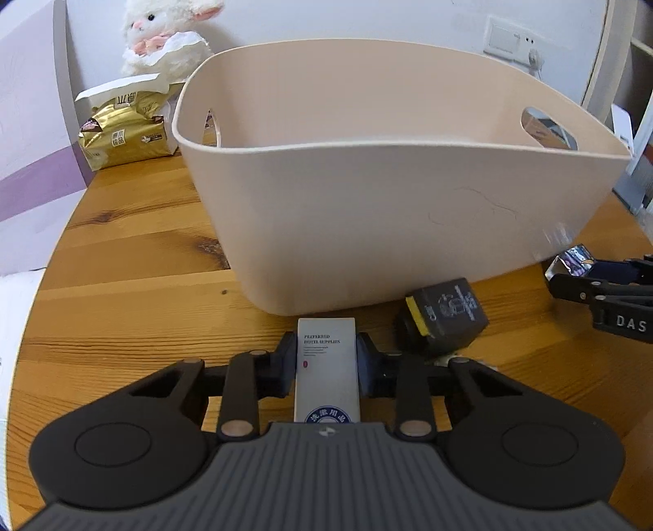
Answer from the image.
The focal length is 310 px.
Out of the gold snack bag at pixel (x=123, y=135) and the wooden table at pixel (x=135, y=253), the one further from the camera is the gold snack bag.
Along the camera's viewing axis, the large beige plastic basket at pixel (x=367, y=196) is 3.9 inches out.
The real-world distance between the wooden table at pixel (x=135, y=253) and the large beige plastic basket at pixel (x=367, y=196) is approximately 7.9 inches.
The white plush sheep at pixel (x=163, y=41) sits 10.8 inches from the camera.
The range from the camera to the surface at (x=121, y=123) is 10.4 inches.
